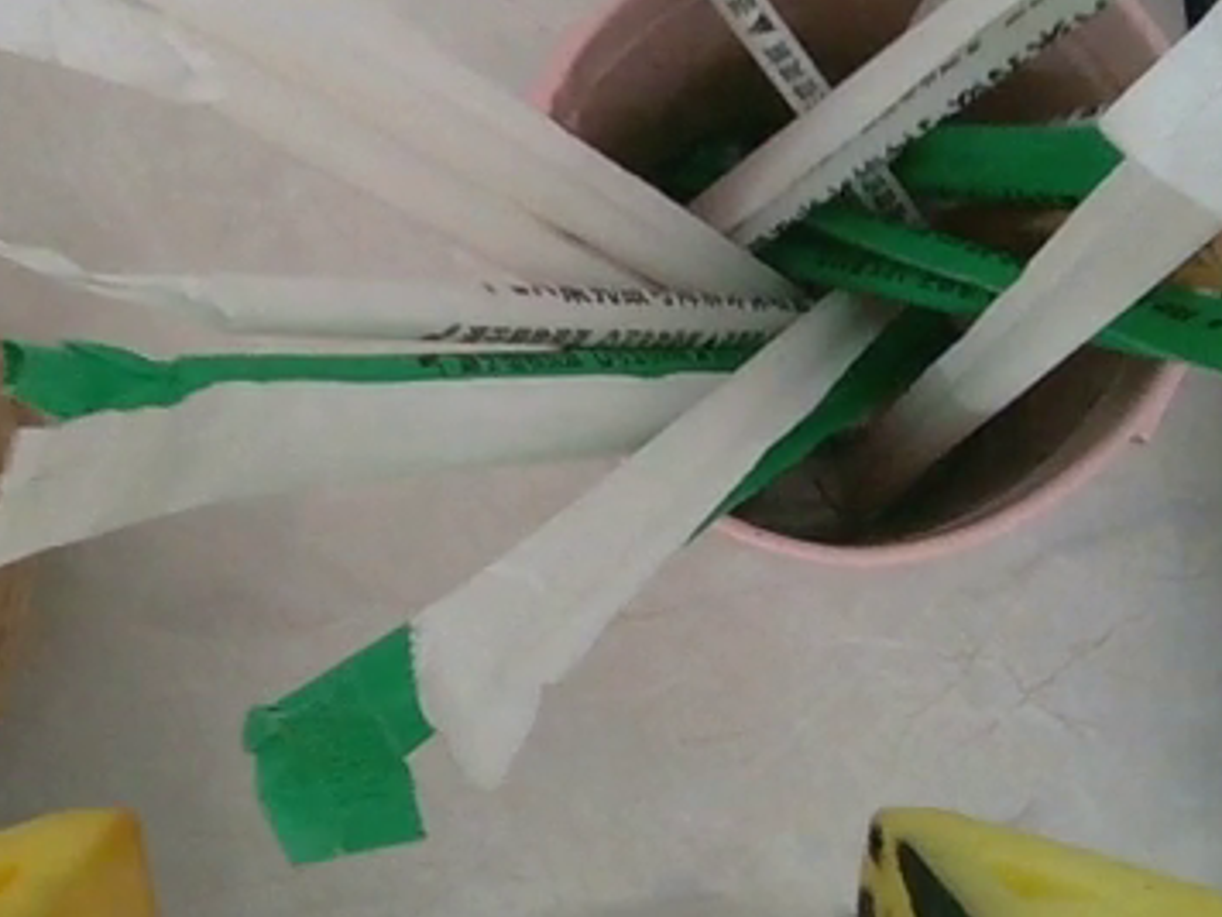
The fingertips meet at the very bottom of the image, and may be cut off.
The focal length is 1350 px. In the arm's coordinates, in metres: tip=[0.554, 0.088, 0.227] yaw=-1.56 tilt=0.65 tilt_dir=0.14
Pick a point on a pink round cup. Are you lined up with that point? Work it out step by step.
Pink round cup: pixel (1014, 485)
Spot straight below the gripper: (594, 709)
Gap right in the picture ≈ 0.063 m
Gap up in the picture ≈ 0.036 m
Picture right, in the arm's axes = (cos(yaw), sin(yaw)) = (cos(-1.56), sin(-1.56)) = (0.011, -1.000)
Picture up, in the arm's axes = (-sin(yaw), cos(yaw)) = (1.000, 0.011)
Move = gap right × picture right + gap up × picture up = 0.063 × (0.011, -1.000) + 0.036 × (1.000, 0.011) = (0.037, -0.063) m
Goal = tip + move = (0.554, 0.088) + (0.037, -0.063) = (0.591, 0.025) m
Distance to move = √(0.037² + (-0.063)²) = 0.073 m
Lined up (within 0.02 m)? 0.073 ≥ 0.02, so no
